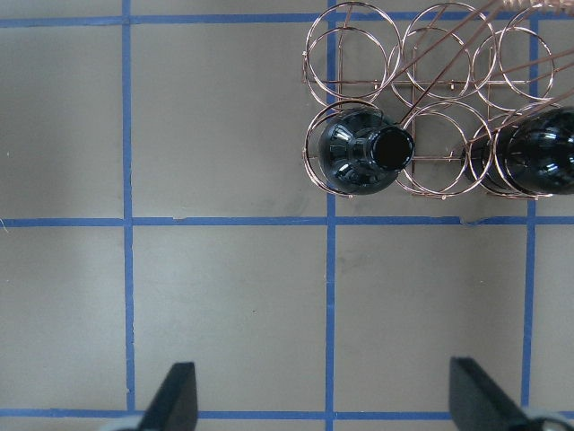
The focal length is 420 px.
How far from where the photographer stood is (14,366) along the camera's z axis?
0.516 meters

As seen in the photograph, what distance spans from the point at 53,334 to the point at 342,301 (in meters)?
0.357

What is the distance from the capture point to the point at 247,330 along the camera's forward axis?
0.506 m

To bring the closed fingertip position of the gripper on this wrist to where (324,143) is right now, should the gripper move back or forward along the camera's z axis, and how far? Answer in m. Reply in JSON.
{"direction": "forward", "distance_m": 0.175}

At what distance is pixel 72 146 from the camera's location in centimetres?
49.9

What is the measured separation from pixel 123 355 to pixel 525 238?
505 mm

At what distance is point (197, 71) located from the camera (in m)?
0.491

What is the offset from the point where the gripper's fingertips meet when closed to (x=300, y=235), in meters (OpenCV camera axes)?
(0.003, -0.034, 0.339)

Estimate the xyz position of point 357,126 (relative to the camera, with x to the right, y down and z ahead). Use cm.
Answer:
(5.4, -7.0, 32.7)

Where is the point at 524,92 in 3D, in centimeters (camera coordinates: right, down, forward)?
(27.5, -14.3, 48.6)

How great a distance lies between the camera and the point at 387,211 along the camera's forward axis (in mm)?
496

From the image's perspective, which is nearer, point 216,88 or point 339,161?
point 339,161

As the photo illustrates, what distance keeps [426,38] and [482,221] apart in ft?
0.735

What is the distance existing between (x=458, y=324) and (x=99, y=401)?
1.479 ft

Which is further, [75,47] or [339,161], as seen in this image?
[75,47]

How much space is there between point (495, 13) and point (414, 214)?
0.249m

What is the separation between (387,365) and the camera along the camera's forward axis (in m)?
0.505

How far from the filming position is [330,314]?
0.504m

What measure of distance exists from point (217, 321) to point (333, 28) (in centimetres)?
37.1

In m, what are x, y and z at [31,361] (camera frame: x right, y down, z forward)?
(-0.319, 0.181, 0.515)

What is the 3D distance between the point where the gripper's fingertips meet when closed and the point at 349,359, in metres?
0.370

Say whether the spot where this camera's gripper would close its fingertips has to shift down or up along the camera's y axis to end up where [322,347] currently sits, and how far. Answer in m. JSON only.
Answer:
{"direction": "down", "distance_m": 0.102}

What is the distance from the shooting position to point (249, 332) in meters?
0.506

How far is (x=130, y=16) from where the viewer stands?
1.606 ft
